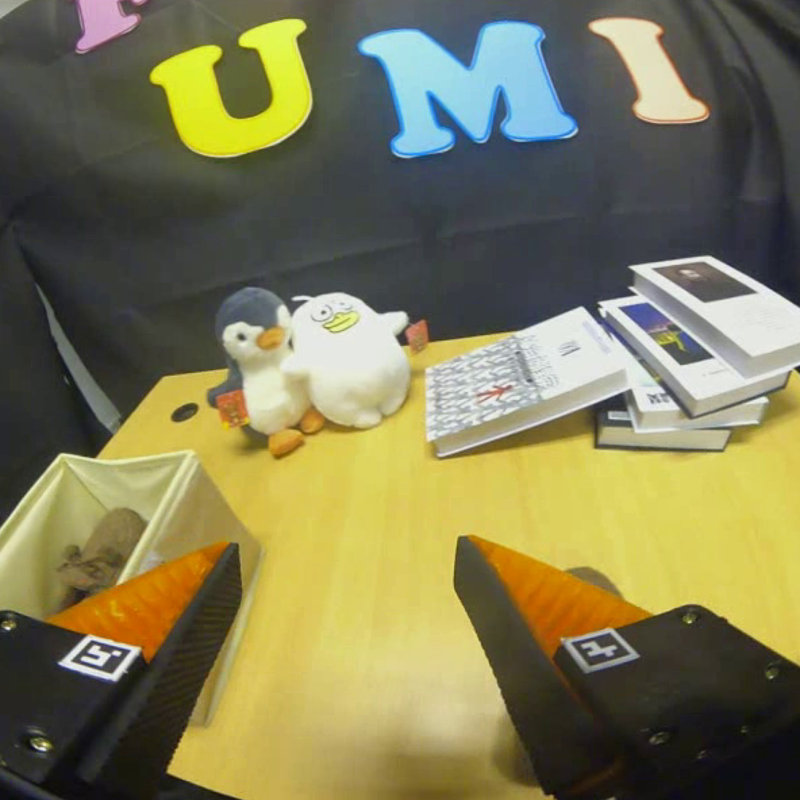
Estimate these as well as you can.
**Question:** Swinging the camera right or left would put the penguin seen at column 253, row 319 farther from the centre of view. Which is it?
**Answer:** Right.

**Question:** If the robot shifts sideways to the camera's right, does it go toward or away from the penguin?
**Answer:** Away from.

